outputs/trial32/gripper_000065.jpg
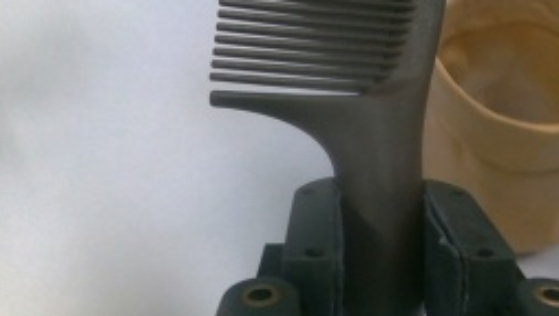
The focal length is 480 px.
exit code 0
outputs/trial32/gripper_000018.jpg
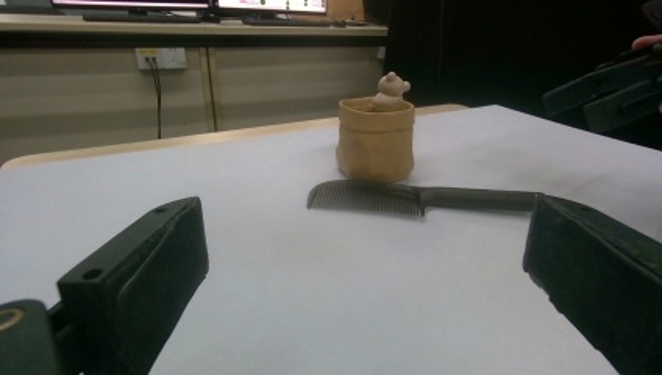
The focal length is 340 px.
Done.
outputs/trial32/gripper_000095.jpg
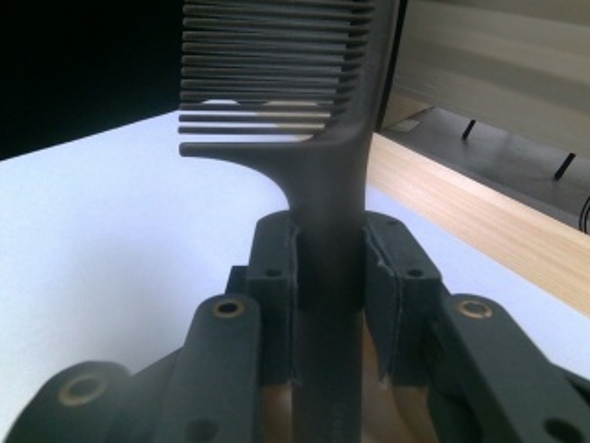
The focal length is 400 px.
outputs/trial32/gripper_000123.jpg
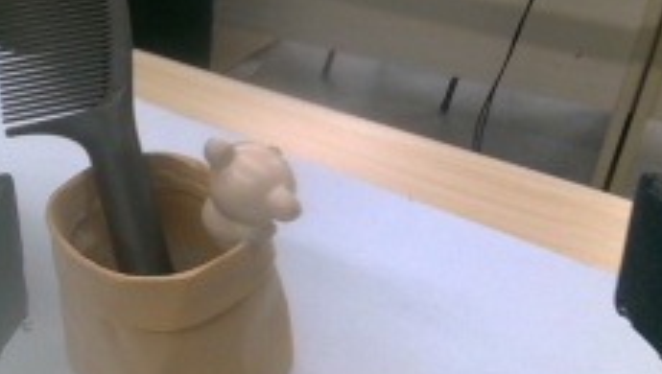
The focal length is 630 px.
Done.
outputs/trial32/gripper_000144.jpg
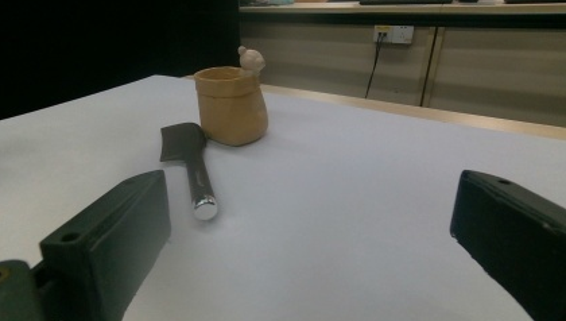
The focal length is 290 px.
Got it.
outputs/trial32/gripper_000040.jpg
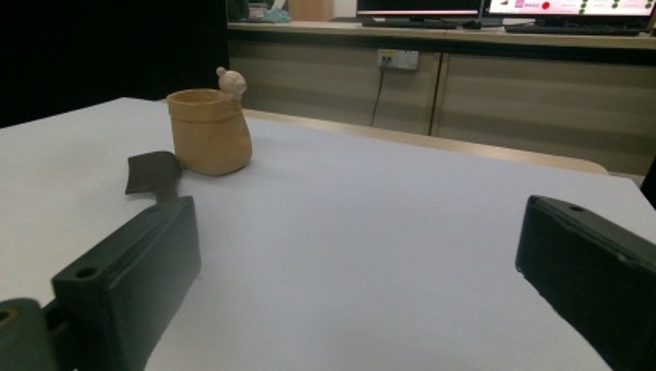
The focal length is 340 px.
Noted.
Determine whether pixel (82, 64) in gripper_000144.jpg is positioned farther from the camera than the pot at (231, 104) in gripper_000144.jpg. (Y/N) Y
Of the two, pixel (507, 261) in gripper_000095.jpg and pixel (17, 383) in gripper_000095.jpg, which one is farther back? pixel (507, 261) in gripper_000095.jpg
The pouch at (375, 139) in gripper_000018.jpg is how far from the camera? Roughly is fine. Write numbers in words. thirty-three centimetres
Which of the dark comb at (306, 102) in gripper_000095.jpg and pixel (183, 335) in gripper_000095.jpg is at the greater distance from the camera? pixel (183, 335) in gripper_000095.jpg
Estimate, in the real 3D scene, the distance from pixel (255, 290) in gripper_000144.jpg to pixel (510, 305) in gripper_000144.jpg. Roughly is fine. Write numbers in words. fifteen centimetres
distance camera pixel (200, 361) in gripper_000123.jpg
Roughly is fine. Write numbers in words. nineteen centimetres
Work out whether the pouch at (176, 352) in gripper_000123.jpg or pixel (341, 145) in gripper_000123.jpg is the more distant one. pixel (341, 145) in gripper_000123.jpg
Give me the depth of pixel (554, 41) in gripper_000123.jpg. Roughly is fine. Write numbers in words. one hundred thirty-six centimetres
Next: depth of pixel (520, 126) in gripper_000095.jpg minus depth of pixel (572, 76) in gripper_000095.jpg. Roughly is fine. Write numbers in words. seventeen centimetres
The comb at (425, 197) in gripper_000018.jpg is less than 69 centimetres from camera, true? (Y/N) Y
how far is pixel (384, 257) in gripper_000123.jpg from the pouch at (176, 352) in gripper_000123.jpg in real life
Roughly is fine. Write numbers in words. fourteen centimetres
